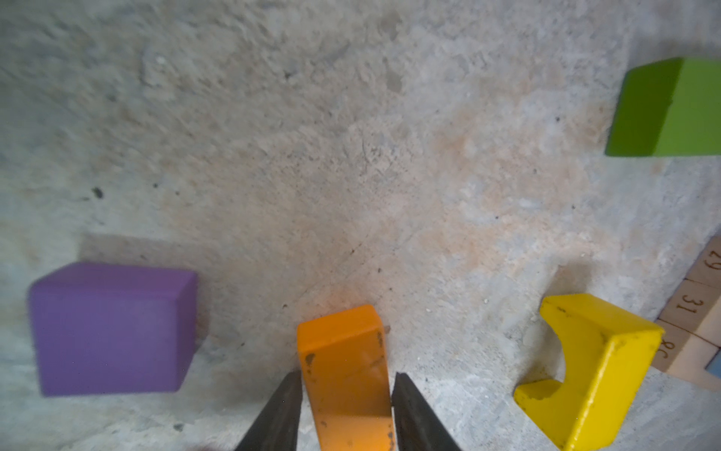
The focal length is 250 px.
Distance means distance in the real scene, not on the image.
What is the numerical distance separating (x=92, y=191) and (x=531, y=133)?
0.139 meters

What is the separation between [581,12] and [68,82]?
0.491ft

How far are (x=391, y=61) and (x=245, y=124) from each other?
0.150ft

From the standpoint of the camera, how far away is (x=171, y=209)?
2.78 inches

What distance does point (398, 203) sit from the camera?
87mm

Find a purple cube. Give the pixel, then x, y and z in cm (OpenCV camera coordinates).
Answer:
[109, 332], at (-5.8, 2.1, 6.1)

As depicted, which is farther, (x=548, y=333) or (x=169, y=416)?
(x=548, y=333)

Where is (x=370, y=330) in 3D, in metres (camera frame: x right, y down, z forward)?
(0.007, 0.027, 0.082)

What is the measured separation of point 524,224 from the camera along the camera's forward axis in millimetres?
104

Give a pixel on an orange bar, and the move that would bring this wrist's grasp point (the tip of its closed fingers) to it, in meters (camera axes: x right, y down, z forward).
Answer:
[343, 351], offset (-0.001, -0.017, -0.013)

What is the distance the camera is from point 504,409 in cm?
13.6

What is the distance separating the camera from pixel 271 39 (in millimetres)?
66

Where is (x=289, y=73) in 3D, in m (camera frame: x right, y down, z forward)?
(-0.016, -0.043, 0.069)

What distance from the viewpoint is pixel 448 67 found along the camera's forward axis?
0.079 metres

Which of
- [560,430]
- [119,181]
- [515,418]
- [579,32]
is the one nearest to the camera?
[119,181]

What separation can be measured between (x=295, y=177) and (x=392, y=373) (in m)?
0.086

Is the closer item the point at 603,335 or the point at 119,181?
the point at 119,181

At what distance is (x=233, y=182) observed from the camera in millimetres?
73

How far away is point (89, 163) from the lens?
63 millimetres
